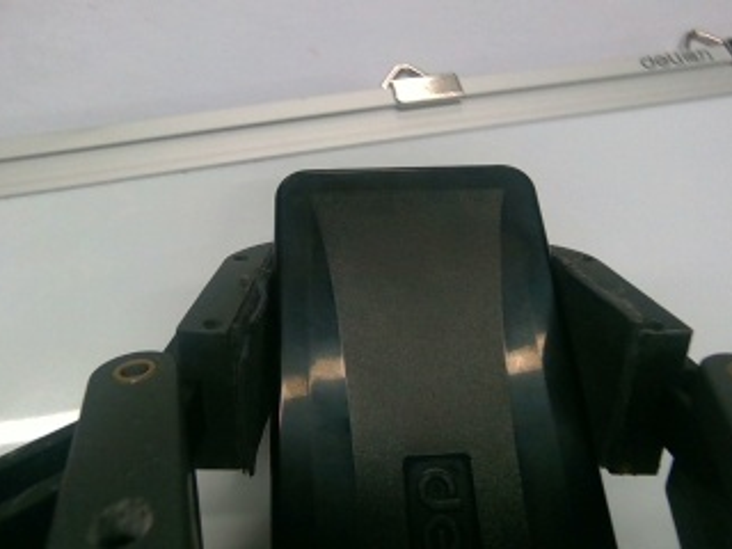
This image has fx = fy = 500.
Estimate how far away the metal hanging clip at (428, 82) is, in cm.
14.0
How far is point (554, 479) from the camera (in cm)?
7.2
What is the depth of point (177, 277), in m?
0.118
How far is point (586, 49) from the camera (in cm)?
16.2
